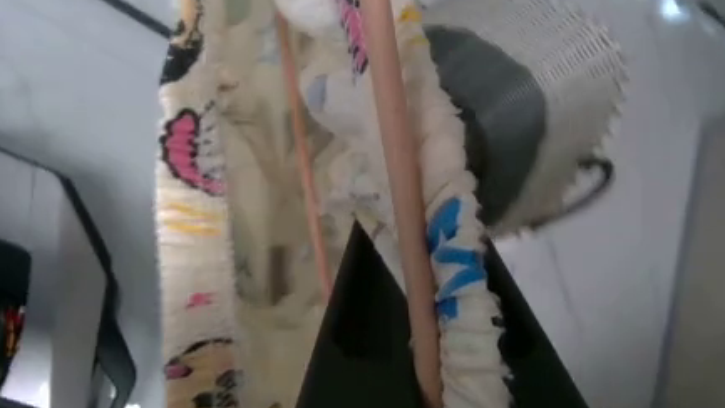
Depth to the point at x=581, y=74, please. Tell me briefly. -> The range from the camera to the point at x=581, y=74 is 84.1 cm.
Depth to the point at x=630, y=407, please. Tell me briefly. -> The range from the camera to the point at x=630, y=407 is 121.6 cm.
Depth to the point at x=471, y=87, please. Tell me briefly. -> The range from the camera to the point at x=471, y=87 is 98.0 cm.
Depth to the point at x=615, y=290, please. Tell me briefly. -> The range from the camera to the point at x=615, y=290 is 127.1 cm.
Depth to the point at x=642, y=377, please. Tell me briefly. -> The range from the camera to the point at x=642, y=377 is 124.5 cm.
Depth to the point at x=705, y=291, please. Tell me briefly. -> The range from the camera to the point at x=705, y=291 is 125.5 cm.
